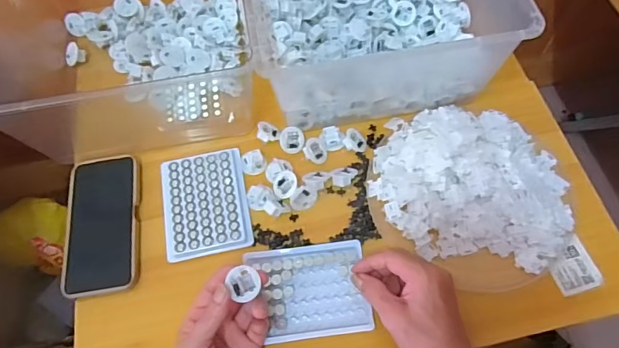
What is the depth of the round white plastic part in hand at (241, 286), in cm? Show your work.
Opposite edges: (243, 264), (243, 303)
Actual size ≈ 3.7 cm
Apparent size = 303 - 264 = 39 px
Focal length ≈ 460 px
Distance from the camera = focal length · actual size / apparent size = 460 · 3.7 / 39 = 43.6 cm
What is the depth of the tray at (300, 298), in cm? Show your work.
Opposite edges: (242, 262), (361, 245)
Actual size ≈ 12.6 cm
Apparent size = √((361 - 242)² + (262 - 245)²) = 120 px
Distance from the camera = focal length · actual size / apparent size = 460 · 12.6 / 120 = 48.3 cm
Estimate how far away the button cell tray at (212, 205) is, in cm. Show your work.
Opposite edges: (196, 154), (213, 254)
Actual size ≈ 12.0 cm
Apparent size = √((213 - 196)² + (254 - 154)²) = 101 px
Distance from the camera = focal length · actual size / apparent size = 460 · 12.0 / 101 = 54.7 cm
